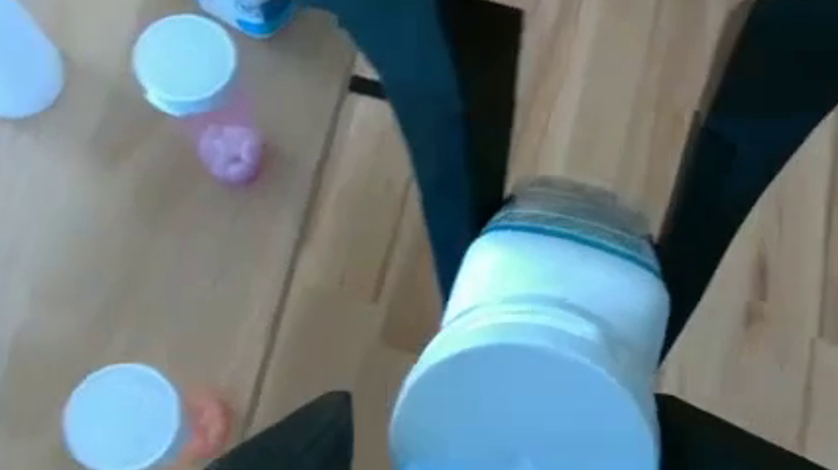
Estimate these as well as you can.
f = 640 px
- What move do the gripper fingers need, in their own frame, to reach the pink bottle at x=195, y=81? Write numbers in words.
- eight centimetres to the left, six centimetres up and eight centimetres forward
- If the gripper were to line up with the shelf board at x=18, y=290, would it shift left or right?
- left
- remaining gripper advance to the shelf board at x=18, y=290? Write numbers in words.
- ten centimetres
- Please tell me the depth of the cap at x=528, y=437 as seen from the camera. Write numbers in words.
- nine centimetres
